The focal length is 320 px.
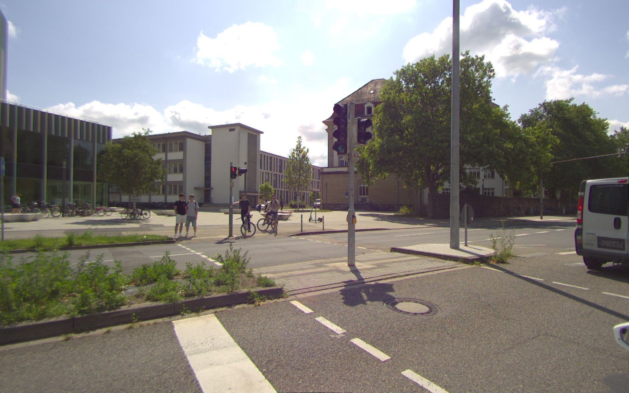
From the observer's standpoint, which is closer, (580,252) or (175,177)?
(580,252)

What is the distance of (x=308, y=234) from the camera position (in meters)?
14.5

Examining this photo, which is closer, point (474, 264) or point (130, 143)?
point (474, 264)

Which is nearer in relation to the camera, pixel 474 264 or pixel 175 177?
pixel 474 264

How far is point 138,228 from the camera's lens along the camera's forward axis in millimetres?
15433

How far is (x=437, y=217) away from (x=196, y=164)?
126 ft

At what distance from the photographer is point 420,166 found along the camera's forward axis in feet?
117

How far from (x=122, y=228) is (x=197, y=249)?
813 centimetres

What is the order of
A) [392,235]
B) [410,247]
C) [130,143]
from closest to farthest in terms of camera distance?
[410,247]
[392,235]
[130,143]

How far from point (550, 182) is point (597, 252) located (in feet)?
176

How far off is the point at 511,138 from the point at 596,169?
28.0m

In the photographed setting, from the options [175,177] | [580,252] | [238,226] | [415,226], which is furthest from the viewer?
[175,177]

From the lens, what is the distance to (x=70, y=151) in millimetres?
35891

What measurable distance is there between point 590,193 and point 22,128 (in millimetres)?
43824

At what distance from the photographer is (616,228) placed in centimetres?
618

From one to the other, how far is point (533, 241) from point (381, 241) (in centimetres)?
545

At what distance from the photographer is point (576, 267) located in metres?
7.01

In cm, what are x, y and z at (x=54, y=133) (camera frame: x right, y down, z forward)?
(-2816, -671, 3459)

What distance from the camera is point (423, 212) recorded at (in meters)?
32.3

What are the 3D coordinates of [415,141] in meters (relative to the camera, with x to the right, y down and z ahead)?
(9.73, -5.45, 31.94)

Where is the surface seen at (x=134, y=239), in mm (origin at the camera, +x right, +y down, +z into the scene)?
(-6717, 1424, 11862)

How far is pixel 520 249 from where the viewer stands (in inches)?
373

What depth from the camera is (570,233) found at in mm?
6804
